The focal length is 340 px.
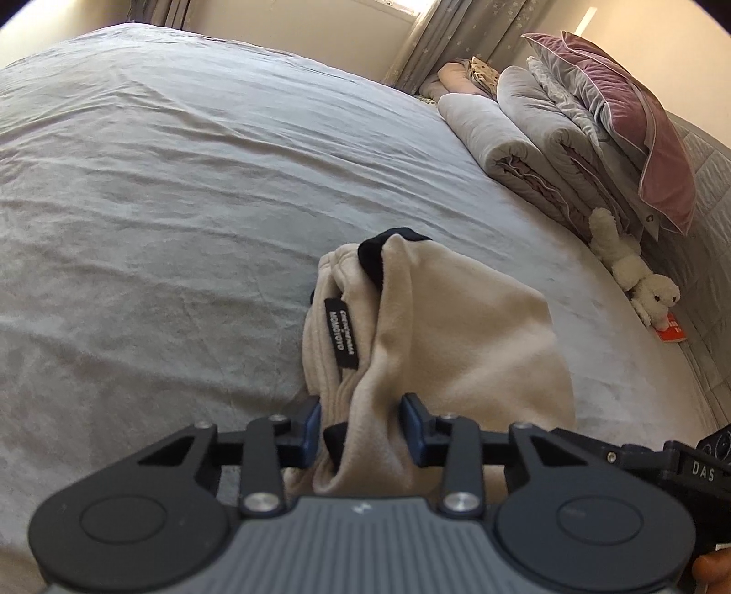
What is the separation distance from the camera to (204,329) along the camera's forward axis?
6.71 inches

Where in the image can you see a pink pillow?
[640, 124]

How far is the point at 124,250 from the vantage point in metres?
0.177

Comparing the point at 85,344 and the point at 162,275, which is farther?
the point at 162,275

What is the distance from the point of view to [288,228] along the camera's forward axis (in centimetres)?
25.6

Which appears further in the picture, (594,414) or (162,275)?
(594,414)

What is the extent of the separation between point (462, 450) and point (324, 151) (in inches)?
15.80

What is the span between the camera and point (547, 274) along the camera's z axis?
442 millimetres

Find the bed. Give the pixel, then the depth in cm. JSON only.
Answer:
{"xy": [160, 192], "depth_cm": 22.5}

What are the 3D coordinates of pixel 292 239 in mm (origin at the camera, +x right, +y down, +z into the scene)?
(-52, -62, 249)

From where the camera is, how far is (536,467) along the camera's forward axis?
66 mm

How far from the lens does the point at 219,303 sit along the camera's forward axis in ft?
0.607

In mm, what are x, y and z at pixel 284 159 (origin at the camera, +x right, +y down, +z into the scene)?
(-83, -176, 335)

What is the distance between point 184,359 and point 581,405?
32.7 centimetres

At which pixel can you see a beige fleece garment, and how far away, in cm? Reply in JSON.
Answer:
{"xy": [439, 347], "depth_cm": 17.0}

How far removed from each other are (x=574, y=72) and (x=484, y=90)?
1026mm

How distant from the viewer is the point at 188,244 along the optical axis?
0.204 metres

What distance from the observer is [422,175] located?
0.476m

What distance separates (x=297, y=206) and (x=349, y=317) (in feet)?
0.550

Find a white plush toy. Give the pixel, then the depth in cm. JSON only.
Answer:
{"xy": [635, 270], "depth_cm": 58.9}

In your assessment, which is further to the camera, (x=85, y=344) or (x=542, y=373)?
(x=542, y=373)
